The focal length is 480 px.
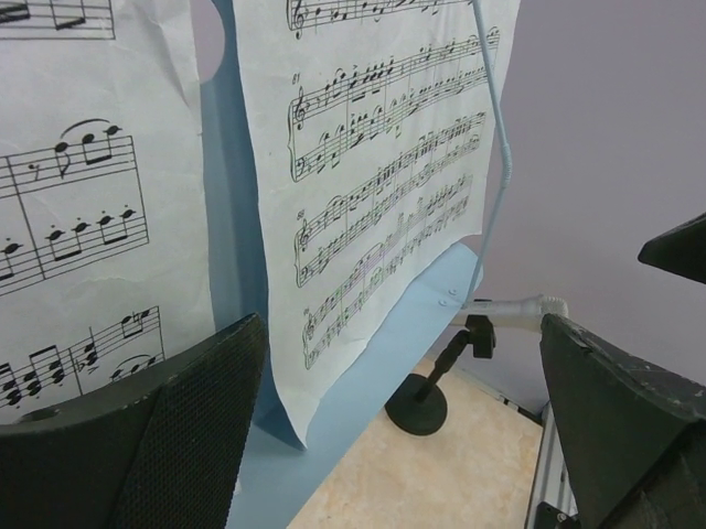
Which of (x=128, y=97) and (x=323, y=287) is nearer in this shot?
(x=128, y=97)

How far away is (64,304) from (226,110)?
0.057 m

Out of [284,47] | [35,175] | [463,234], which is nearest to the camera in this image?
[35,175]

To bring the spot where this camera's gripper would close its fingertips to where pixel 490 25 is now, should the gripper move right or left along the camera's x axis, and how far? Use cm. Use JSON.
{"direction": "right", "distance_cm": 5.5}

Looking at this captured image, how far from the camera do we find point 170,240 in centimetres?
12.2

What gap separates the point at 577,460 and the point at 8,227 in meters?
0.132

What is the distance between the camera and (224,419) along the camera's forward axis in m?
0.118

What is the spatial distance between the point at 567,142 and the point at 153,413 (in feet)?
2.166

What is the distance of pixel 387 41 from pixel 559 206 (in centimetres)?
58.7

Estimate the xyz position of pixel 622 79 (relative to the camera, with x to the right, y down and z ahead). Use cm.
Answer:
(33.3, -22.8, 55.3)

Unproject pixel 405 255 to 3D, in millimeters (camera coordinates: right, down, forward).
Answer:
(29, -5, 259)

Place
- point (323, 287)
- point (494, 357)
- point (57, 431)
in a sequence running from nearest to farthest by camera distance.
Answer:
point (57, 431)
point (323, 287)
point (494, 357)

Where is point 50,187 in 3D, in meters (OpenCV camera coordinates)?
(-0.057, -0.015, 0.096)

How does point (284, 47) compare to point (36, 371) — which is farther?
point (284, 47)

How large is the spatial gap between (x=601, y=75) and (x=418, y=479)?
606 millimetres

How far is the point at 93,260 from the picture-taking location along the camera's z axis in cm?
10.8

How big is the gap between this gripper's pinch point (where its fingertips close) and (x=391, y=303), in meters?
0.112

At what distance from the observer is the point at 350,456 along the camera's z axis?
69.0 centimetres

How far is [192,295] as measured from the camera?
0.134m

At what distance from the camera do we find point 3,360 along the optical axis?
3.97 inches

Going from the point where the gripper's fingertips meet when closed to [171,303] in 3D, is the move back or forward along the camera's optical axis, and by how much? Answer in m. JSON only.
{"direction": "back", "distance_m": 0.019}

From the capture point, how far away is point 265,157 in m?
0.135

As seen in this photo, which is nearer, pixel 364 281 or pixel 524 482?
pixel 364 281

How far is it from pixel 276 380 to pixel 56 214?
0.313ft

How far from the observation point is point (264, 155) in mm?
135

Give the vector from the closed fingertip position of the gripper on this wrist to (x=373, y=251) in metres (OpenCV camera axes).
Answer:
(-0.006, -0.025, 0.070)

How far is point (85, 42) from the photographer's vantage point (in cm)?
9.2
